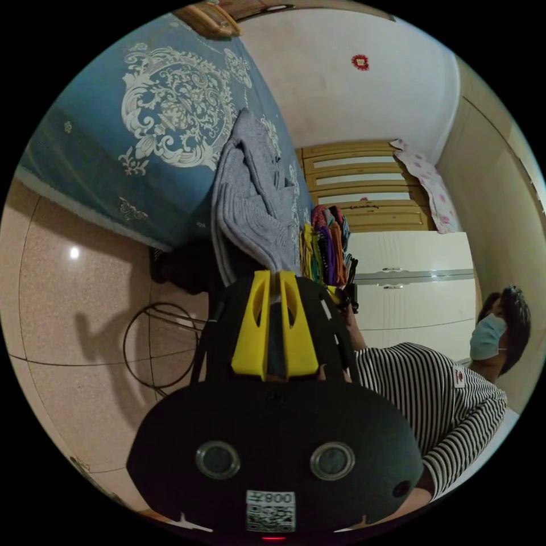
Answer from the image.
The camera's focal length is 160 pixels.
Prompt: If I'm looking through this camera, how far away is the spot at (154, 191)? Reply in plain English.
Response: Looks like 0.8 ft.

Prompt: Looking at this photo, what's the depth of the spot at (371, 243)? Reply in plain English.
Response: Roughly 6.2 ft from the viewpoint.

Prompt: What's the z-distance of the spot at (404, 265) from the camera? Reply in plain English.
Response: About 5.5 ft from the camera.

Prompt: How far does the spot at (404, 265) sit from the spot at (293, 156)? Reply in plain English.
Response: My estimate is 6.0 ft.

